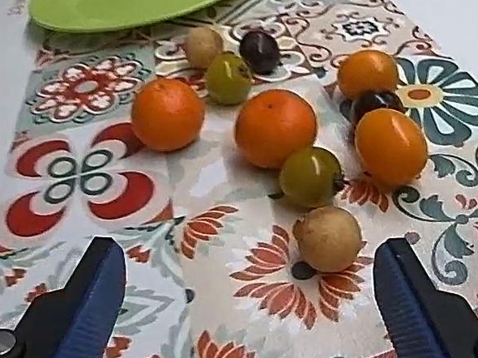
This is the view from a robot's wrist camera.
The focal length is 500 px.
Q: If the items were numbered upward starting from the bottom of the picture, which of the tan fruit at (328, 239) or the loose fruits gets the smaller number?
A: the tan fruit
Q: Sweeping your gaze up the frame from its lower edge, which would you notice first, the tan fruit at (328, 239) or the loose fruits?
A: the tan fruit
